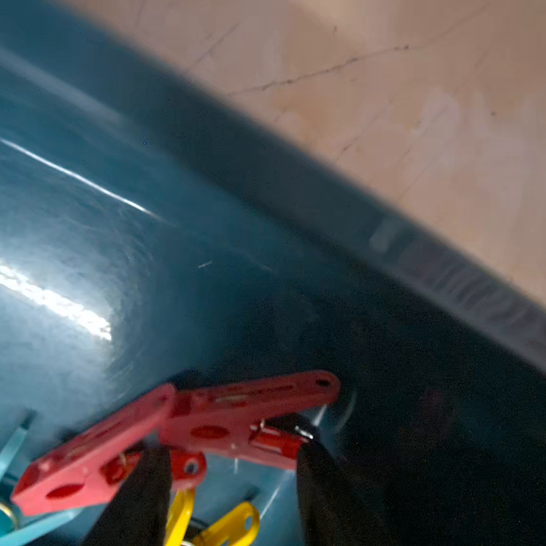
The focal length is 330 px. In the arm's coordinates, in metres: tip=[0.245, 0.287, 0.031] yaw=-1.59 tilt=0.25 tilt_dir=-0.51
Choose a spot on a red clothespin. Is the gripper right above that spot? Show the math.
Red clothespin: pixel (215, 422)
Going straight down, the gripper lands at: (229, 463)
Error right in the picture ~ -0.004 m
Error up in the picture ~ 0.014 m
Picture right, in the arm's axes = (cos(yaw), sin(yaw)) = (cos(-1.59), sin(-1.59)) = (-0.019, -1.000)
Picture up, in the arm's axes = (-sin(yaw), cos(yaw)) = (1.000, -0.019)
Move = error right * picture right + error up * picture up = -0.004 * (-0.019, -1.000) + 0.014 * (1.000, -0.019) = (0.014, 0.004) m
Target = tip + move = (0.245, 0.287) + (0.014, 0.004) = (0.259, 0.291) m
Distance to move = sqrt(0.014**2 + 0.004**2) = 0.015 m
Lined up (within 0.02 m)? 0.015 < 0.02, so yes
